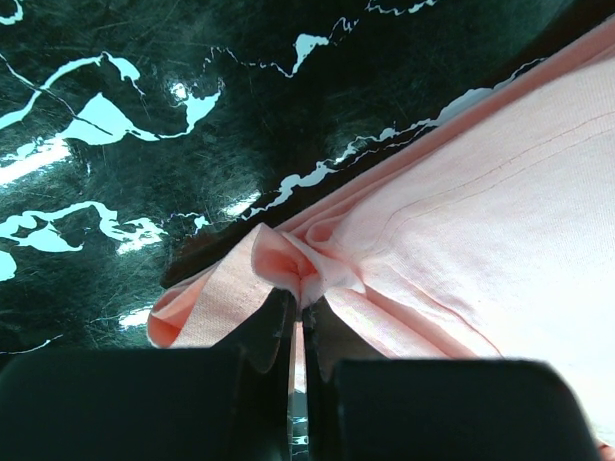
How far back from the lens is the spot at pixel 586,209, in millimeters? around 137 millimeters
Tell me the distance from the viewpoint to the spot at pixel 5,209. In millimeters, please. around 134 millimeters
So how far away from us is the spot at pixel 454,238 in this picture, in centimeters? around 14.5 centimeters
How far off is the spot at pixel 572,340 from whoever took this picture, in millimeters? around 208 millimeters
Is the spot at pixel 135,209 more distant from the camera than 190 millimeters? no
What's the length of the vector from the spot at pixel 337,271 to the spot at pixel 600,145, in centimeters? around 9.0 centimeters
